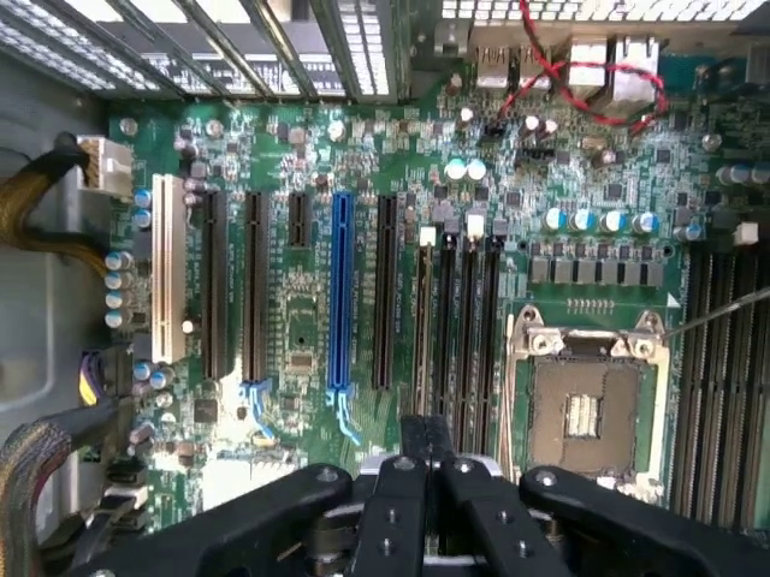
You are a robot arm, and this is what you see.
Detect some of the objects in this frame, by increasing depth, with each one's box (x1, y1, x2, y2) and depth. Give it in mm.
- black cable bundle: [0, 400, 118, 577], 156 mm
- black cable bundle: [0, 133, 106, 276], 159 mm
- green computer motherboard: [109, 56, 770, 530], 219 mm

